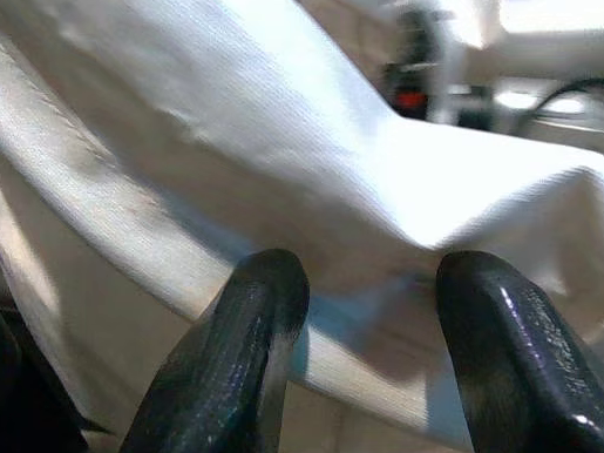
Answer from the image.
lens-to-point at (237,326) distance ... 70 mm
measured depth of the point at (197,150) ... 97 mm
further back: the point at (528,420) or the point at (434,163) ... the point at (434,163)
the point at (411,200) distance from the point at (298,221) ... 23 mm
